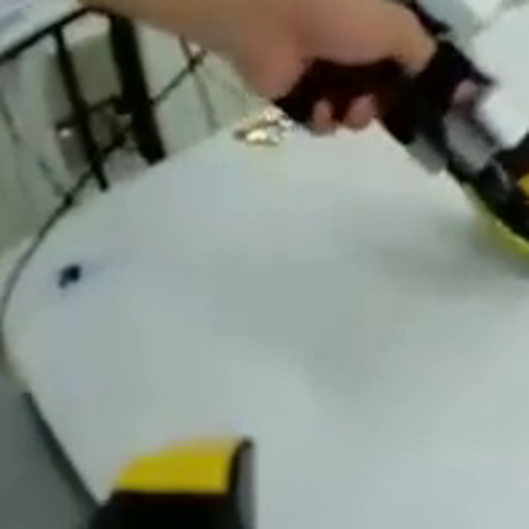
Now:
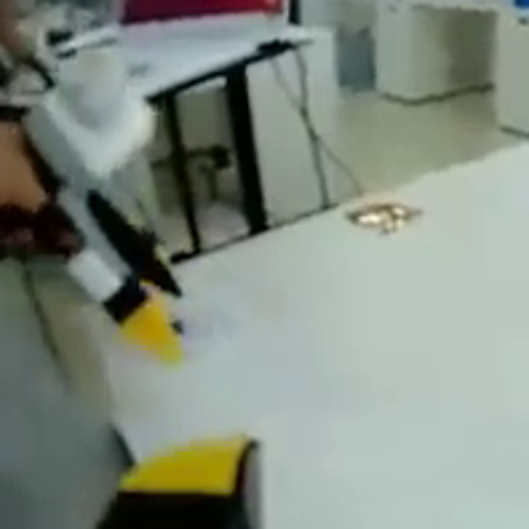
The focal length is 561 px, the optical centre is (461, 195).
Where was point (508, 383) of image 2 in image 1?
[407, 283]
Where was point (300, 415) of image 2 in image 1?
[201, 342]
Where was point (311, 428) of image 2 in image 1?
[213, 354]
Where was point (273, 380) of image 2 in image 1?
[173, 311]
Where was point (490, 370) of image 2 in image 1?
[387, 271]
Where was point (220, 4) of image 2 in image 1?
out of view
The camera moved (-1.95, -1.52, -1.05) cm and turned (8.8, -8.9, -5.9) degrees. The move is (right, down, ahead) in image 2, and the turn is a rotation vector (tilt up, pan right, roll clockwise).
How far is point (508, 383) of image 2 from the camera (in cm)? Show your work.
Match in image 1: (407, 283)
Lens distortion: too large to triangulate
Estimated depth ≈ 34.7 cm
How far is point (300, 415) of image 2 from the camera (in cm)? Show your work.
Match in image 1: (201, 342)
Lens distortion: too large to triangulate
Estimated depth ≈ 31.6 cm
